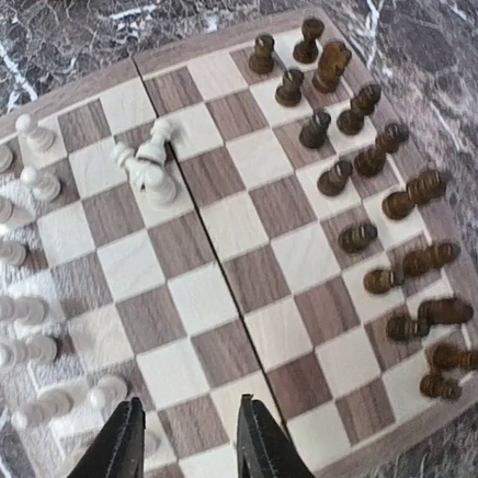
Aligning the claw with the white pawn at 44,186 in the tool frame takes 8 cm left and 2 cm up.
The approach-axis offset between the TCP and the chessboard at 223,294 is 9 cm.
